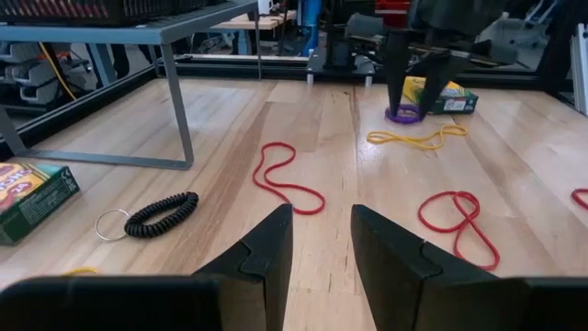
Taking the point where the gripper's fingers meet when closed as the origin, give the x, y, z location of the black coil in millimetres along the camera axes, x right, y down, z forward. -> (-111, 11, 152)
